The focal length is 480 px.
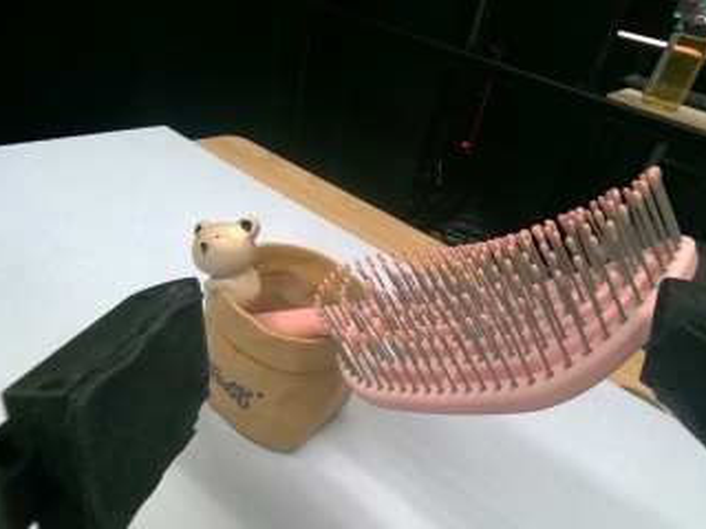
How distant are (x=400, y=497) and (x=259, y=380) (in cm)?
9.0

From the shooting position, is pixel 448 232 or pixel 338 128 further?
pixel 448 232

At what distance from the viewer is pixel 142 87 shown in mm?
1193

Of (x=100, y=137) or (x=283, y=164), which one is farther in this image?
(x=283, y=164)

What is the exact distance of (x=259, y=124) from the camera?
4.643 feet

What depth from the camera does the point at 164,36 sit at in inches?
46.10

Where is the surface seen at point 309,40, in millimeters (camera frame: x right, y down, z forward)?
(-113, -602, 1294)

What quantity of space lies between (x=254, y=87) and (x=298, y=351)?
1.314m

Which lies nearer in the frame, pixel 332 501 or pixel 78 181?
pixel 332 501

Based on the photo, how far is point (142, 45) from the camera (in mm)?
1146

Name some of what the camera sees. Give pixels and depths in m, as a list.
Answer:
- cup (274, 364): 0.204 m

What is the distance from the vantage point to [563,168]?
1.462 meters

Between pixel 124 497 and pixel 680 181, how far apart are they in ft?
5.310

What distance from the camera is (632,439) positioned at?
0.927 feet

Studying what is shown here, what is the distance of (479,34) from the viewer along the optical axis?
165.6 cm

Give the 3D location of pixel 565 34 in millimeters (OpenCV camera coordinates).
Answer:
(643, -696, 1398)

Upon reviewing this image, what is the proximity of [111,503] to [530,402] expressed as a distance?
8.8 cm

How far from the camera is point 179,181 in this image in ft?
1.502
